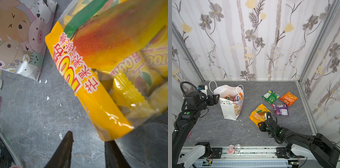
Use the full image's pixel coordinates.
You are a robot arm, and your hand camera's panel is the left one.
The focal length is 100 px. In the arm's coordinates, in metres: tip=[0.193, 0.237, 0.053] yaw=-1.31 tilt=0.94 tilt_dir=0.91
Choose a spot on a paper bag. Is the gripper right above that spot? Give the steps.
Paper bag: pixel (6, 37)
Where the gripper would land: (107, 128)
Offset right in the picture ≈ -0.138 m
Offset up in the picture ≈ 0.140 m
Picture right, in the arm's axes = (cos(yaw), sin(yaw)) = (cos(-1.31), sin(-1.31)) = (0.258, -0.966)
Picture up, in the arm's axes = (-sin(yaw), cos(yaw)) = (0.966, 0.258)
Move = offset right × picture right + offset up × picture up = -0.138 × (0.258, -0.966) + 0.140 × (0.966, 0.258) = (0.100, 0.169) m
Goal = tip + move = (0.193, 0.237) + (0.100, 0.169) = (0.293, 0.406) m
Distance to move = √(0.100² + 0.169²) = 0.196 m
Lined up (within 0.02 m)? 0.196 ≥ 0.02, so no
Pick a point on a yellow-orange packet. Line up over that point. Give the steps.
Yellow-orange packet: pixel (102, 61)
Where the gripper would land: (107, 128)
Offset right in the picture ≈ 0.030 m (measured in the arm's xy plane; from this camera angle, the point appears left of the landing spot)
Offset up in the picture ≈ 0.060 m
Picture right, in the arm's axes = (cos(yaw), sin(yaw)) = (cos(-1.31), sin(-1.31)) = (0.258, -0.966)
Picture up, in the arm's axes = (-sin(yaw), cos(yaw)) = (0.966, 0.258)
Move = offset right × picture right + offset up × picture up = 0.030 × (0.258, -0.966) + 0.060 × (0.966, 0.258) = (0.066, -0.013) m
Goal = tip + move = (0.193, 0.237) + (0.066, -0.013) = (0.259, 0.224) m
Distance to move = √(0.066² + (-0.013)²) = 0.067 m
Lined up before moving (within 0.02 m)? 0.067 ≥ 0.02, so no
